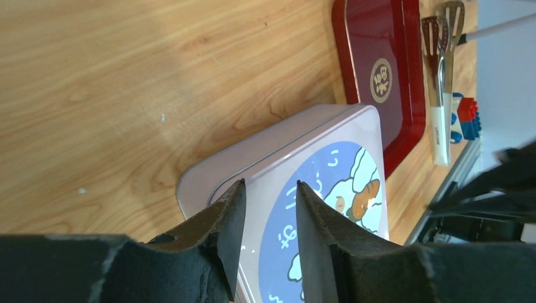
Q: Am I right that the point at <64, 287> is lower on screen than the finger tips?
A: Yes
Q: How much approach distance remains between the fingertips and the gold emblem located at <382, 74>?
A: ~22.2cm
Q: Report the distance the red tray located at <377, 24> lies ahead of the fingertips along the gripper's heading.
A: ~24.8cm
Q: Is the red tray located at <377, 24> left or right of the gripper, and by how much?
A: Right by 12.6cm
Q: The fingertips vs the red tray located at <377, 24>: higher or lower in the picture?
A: Lower
